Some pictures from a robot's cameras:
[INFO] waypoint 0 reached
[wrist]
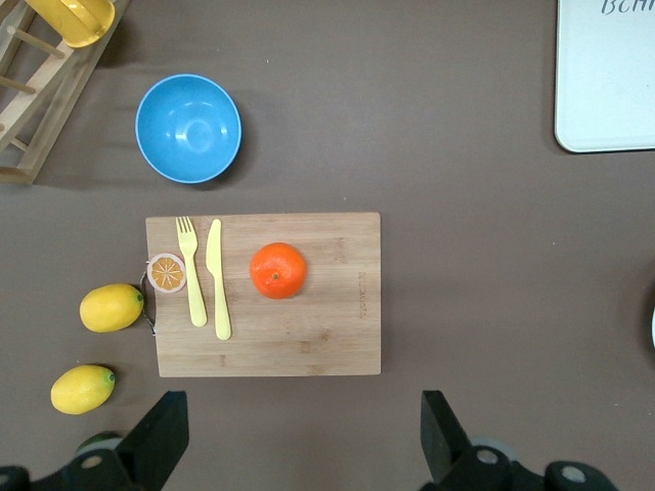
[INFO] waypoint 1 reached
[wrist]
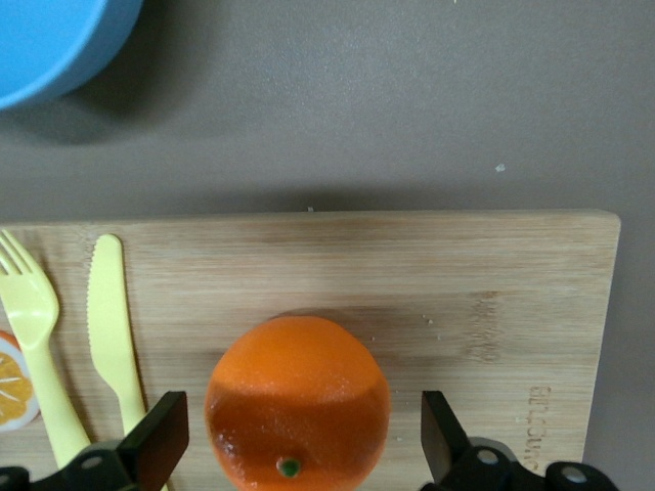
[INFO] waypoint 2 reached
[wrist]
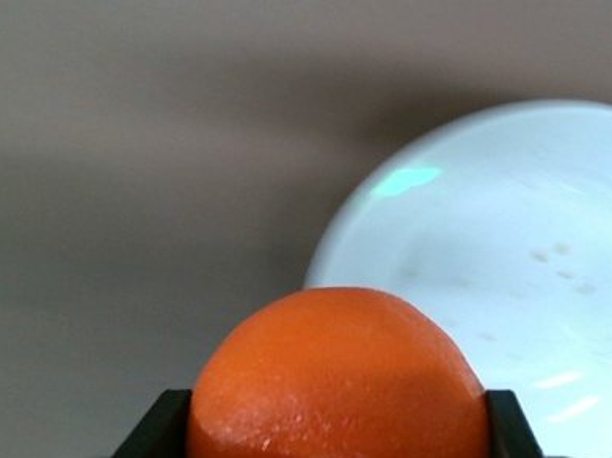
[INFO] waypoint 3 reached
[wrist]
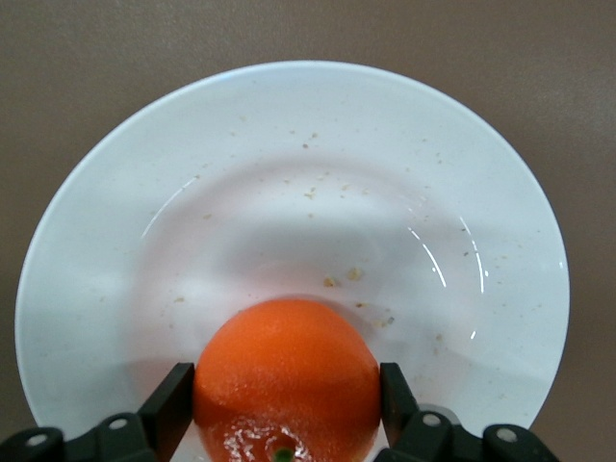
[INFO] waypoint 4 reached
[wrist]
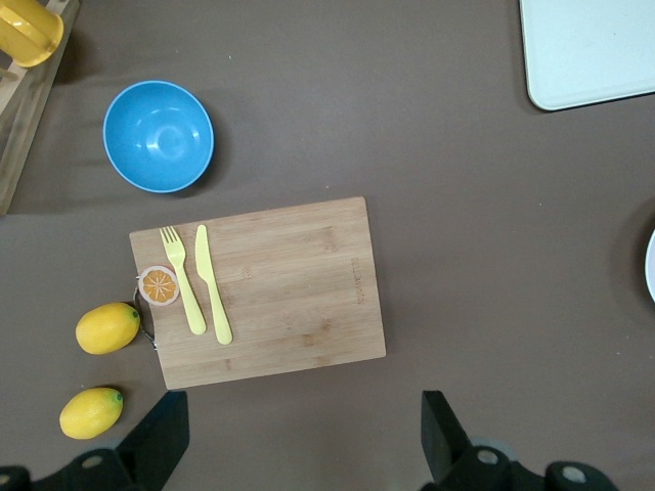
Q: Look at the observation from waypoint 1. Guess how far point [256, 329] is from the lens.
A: Approximately 16.7 cm.
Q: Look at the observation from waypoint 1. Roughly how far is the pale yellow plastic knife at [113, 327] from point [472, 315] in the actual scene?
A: approx 17.0 cm
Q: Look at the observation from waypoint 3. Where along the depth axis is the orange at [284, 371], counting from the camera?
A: Approximately 13.0 cm.
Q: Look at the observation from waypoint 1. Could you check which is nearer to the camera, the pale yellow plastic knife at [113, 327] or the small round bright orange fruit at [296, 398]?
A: The small round bright orange fruit is nearer the lens.
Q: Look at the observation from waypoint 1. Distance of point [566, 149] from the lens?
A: Depth: 17.5 cm.
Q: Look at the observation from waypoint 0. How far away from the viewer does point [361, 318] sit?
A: That's 57.0 cm.
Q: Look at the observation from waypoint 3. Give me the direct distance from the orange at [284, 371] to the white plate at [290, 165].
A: About 8.1 cm.
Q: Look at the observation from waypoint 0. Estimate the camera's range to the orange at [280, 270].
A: Somewhere near 50.6 cm.
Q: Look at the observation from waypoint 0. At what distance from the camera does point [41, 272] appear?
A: Approximately 57.8 cm.
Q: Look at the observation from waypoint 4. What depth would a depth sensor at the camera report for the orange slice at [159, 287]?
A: 55.2 cm from the camera.
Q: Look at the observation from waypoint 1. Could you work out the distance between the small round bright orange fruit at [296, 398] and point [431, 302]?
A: I get 7.7 cm.
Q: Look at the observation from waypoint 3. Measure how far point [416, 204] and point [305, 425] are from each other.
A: Best guess: 9.8 cm.
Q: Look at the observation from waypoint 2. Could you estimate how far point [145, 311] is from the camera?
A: Roughly 33.3 cm from the viewpoint.
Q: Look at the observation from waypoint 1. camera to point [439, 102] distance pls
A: Looks like 17.2 cm.
